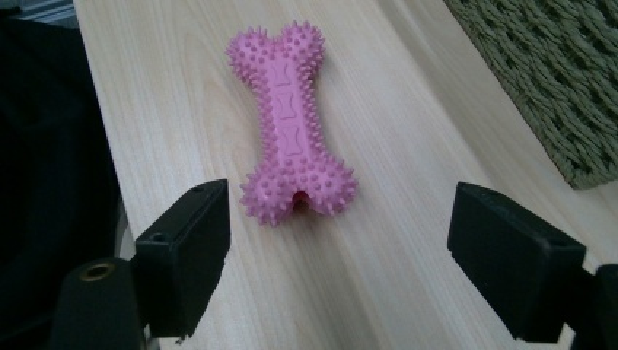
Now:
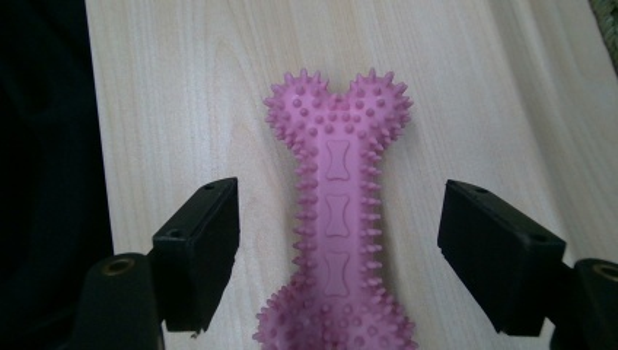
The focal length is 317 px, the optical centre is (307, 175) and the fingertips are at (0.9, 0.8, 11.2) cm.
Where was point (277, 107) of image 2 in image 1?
[235, 50]
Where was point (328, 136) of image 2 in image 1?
[272, 61]
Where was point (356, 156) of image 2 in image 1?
[293, 70]
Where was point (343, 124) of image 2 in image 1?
[280, 53]
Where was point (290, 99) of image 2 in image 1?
[243, 42]
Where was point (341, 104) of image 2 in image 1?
[277, 42]
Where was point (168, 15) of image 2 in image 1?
[144, 20]
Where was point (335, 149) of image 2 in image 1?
[278, 67]
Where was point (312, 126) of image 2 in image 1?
[260, 56]
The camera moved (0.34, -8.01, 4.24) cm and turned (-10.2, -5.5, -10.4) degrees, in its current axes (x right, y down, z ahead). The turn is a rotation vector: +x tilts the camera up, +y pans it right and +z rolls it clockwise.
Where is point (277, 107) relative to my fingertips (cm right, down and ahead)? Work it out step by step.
In image 1: (235, 50)
Lens distortion: small
Corrected for the turn = (235, 50) rotated by (10.2, 5.5, 10.4) degrees = (292, -28)
Parallax in y = -28 - 107 = -135 px
Pixels from centre = -28 - 175 = -203 px
Depth = (focal length · move down - pixels from centre · move ahead) / parallax = (317 · (-8.01) - (-203) · 4.24) / (-135) = (-2539.17 - (-860.72)) / (-135) = -1678.45 / (-135) = 12.4 cm
Right of the camera = (x - centre x) · depth / focal length = (277 - 307) · 12.4 / 317 = -1.2 cm
Down from the camera = (y - centre y) · depth / focal length = (107 - 175) · 12.4 / 317 = -2.7 cm
From the fingertips = (right, down, depth) - fingertips = (-1.2, -2.7, 12.4) - (0.9, 0.8, 11.2) = (-2.1, -3.5, 1.2) cm
Between the fingers? no
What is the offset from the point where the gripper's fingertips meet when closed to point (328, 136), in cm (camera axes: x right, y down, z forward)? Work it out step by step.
In image 1: (272, 61)
Lens distortion: small
Corrected for the turn = (272, 61) rotated by (10.2, 5.5, 10.4) degrees = (329, -9)
Parallax in y = -9 - 136 = -145 px
Pixels from centre = -9 - 175 = -184 px
Depth = (focal length · move down - pixels from centre · move ahead) / parallax = (317 · (-8.01) - (-184) · 4.24) / (-145) = (-2539.17 - (-780.16)) / (-145) = -1759.01 / (-145) = 12.1 cm
Right of the camera = (x - centre x) · depth / focal length = (328 - 307) · 12.1 / 317 = 0.8 cm
Down from the camera = (y - centre y) · depth / focal length = (136 - 175) · 12.1 / 317 = -1.5 cm
From the fingertips = (right, down, depth) - fingertips = (0.8, -1.5, 12.1) - (0.9, 0.8, 11.2) = (-0.1, -2.3, 0.9) cm
Between the fingers? no
